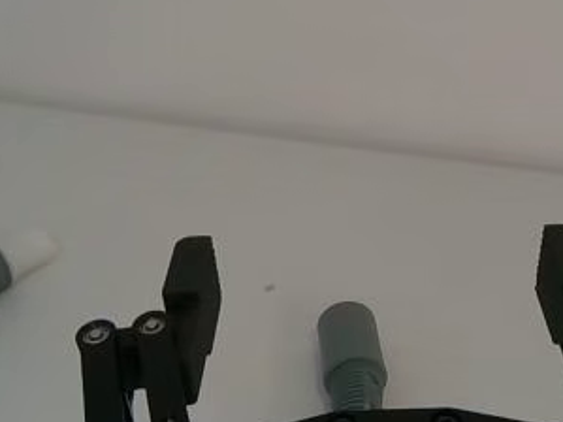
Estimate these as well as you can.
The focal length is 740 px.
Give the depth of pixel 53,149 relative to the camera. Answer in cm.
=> 49.3 centimeters
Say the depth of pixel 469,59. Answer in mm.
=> 453 millimeters
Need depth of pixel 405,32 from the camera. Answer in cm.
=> 45.2 centimeters
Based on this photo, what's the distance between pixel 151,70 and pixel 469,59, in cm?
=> 21.5 centimeters
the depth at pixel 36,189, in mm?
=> 458 millimeters
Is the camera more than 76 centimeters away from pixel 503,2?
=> no
